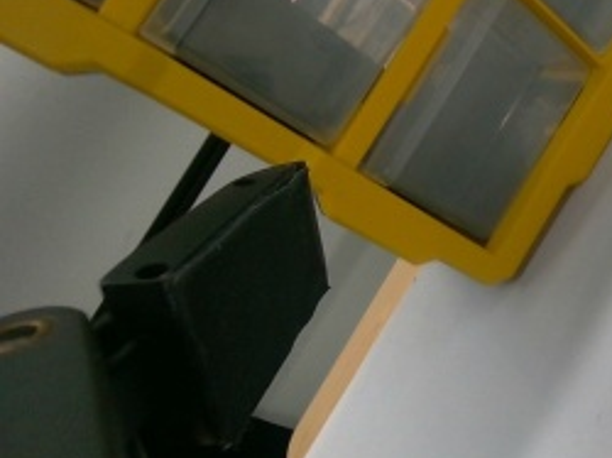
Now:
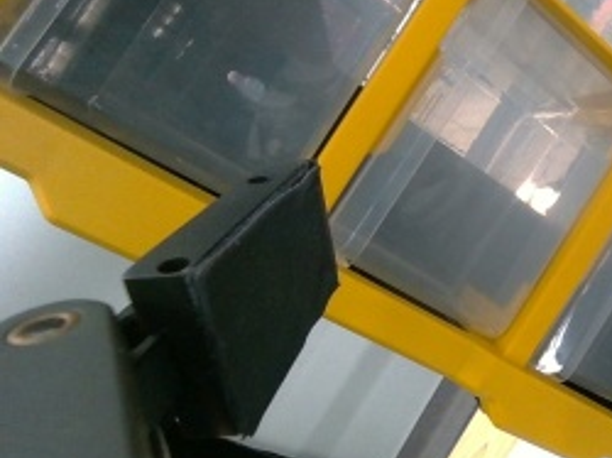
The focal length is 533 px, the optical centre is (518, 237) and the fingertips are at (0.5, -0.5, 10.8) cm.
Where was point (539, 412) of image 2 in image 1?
[367, 208]
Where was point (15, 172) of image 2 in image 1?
out of view
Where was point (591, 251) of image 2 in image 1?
[409, 69]
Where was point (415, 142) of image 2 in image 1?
out of view
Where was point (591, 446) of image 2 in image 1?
[421, 248]
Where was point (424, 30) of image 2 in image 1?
out of view
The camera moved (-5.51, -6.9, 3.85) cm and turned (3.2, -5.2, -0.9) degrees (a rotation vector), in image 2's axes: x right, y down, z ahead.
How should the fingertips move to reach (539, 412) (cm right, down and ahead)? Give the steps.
In image 1: (367, 208)
Lens distortion: small
Corrected for the turn = (367, 208) rotated by (-3.2, 5.2, 0.9) degrees = (419, 236)
Shift in y = 236 − 412 = -176 px
Pixels from centre = 236 − 237 = -1 px
Depth = (focal length × move down − pixels from centre × move ahead) ÷ shift = (533 × (-6.9) − (-1) × 3.85) ÷ (-176) = (-3677.7 − (-3.85)) ÷ (-176) = -3673.85 ÷ (-176) = 20.9 cm
Right of the camera = (x − centre x) × depth ÷ focal length = (539 − 518) × 20.9 ÷ 533 = 0.8 cm
Down from the camera = (y − centre y) × depth ÷ focal length = (412 − 237) × 20.9 ÷ 533 = 6.9 cm
From the fingertips = (right, down, depth) − fingertips = (0.8, 6.9, 20.9) − (0.5, -0.5, 10.8) = (0.3, 7.4, 10.1) cm
Between the fingers? no
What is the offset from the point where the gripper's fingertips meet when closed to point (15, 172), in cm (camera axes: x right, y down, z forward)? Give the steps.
In image 1: out of view, so can't triangulate
Estimated depth ≈ 13.5 cm
Right of the camera ≈ -12.9 cm
Down from the camera ≈ -1.7 cm
From the fingertips = (right, down, depth) − fingertips = (-12.9, -1.7, 13.5) − (0.5, -0.5, 10.8) = (-13.4, -1.2, 2.7) cm
Between the fingers? no
